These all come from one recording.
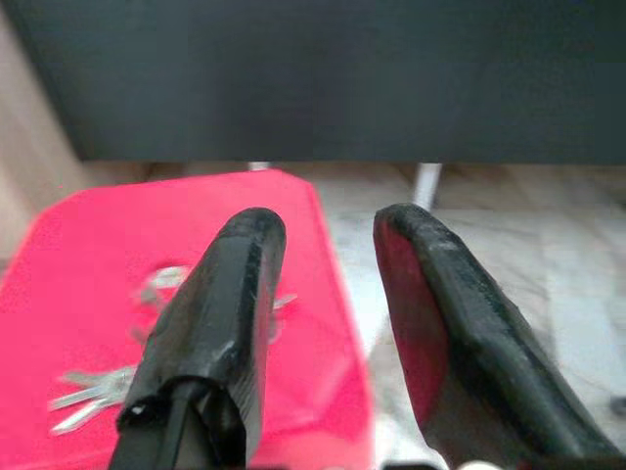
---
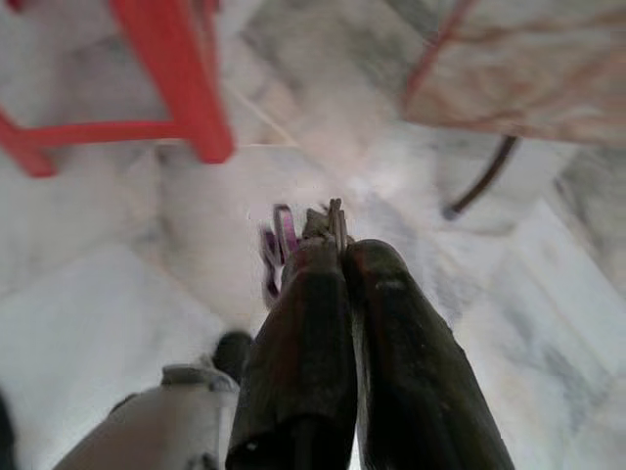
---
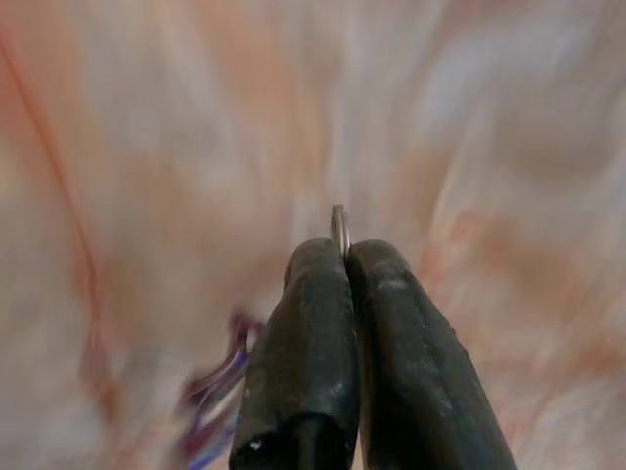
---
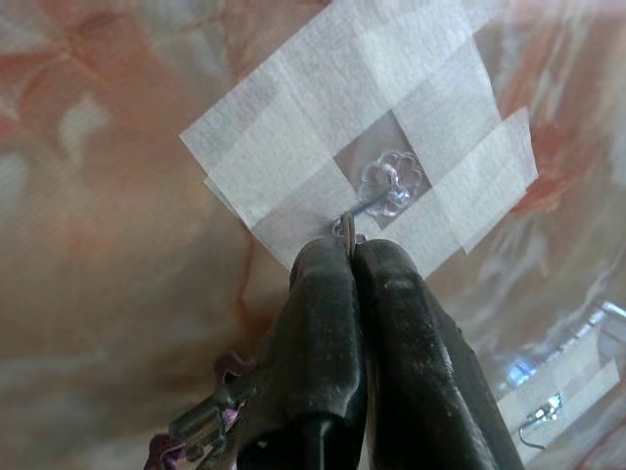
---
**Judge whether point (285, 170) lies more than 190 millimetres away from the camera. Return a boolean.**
False

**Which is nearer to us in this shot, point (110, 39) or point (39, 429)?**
Point (110, 39)

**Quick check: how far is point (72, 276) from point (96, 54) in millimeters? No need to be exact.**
57 millimetres

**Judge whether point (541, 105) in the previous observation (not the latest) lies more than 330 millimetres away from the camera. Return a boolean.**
False

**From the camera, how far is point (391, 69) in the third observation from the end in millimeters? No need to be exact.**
783 millimetres

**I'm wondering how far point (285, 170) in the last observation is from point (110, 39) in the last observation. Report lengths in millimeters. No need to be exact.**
54 millimetres

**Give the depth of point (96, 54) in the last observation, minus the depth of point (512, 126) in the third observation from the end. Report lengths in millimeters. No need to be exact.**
-375 millimetres

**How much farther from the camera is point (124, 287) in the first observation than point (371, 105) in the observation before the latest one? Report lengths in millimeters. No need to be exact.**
167 millimetres

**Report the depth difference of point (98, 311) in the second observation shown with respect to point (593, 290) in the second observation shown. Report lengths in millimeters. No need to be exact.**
-141 millimetres

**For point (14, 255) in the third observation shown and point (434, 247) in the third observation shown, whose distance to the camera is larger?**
Point (434, 247) in the third observation shown

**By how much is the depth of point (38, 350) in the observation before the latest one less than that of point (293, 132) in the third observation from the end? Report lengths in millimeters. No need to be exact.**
515 millimetres

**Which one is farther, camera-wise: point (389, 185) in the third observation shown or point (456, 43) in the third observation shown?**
Point (389, 185) in the third observation shown

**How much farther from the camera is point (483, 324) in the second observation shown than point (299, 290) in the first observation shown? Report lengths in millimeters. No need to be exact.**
403 millimetres

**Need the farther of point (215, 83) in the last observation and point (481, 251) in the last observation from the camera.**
Point (481, 251) in the last observation

